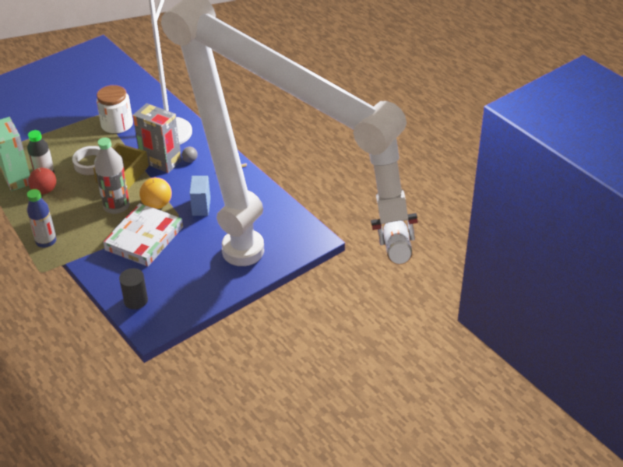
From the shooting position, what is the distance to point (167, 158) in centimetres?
271.6

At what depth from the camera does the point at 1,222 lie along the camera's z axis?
12.709 feet

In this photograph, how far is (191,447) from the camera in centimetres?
313.0

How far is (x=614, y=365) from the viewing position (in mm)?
2901

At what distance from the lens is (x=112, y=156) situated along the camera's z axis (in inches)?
99.60

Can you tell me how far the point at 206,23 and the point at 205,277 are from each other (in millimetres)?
648

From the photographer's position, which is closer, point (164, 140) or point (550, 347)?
point (164, 140)

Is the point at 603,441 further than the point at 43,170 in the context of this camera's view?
Yes

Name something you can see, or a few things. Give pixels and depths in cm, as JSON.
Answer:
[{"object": "box", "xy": [158, 136], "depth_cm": 267.0}]

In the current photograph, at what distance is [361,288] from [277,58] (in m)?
1.63

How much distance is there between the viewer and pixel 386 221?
213.9cm

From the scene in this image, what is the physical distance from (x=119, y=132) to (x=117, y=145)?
0.12m

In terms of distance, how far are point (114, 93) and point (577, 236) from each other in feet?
4.34

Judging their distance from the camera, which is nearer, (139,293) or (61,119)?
(139,293)

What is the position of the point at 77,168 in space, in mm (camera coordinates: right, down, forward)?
(-624, -173, 2742)

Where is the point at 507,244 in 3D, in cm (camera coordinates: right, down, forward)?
(58.3, 3.4, 306.3)

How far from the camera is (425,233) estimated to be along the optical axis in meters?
3.80

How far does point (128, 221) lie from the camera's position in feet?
8.41
